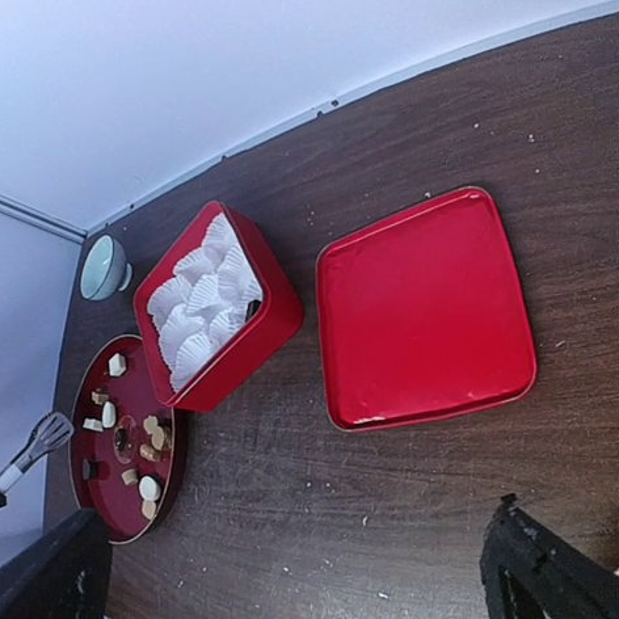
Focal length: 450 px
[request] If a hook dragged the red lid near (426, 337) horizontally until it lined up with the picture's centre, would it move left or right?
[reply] Left.
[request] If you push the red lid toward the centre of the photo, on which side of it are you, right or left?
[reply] Right.
